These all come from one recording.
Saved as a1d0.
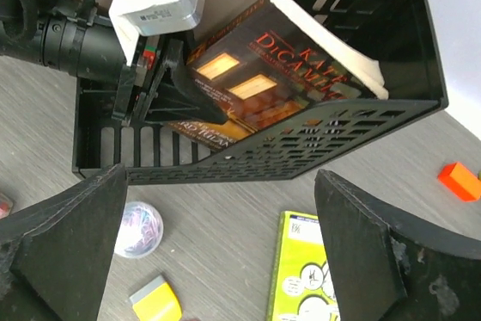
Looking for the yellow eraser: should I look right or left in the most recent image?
Left
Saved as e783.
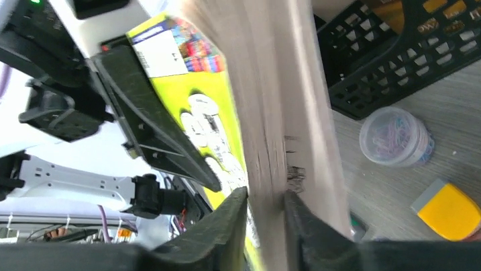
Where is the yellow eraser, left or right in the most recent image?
Right
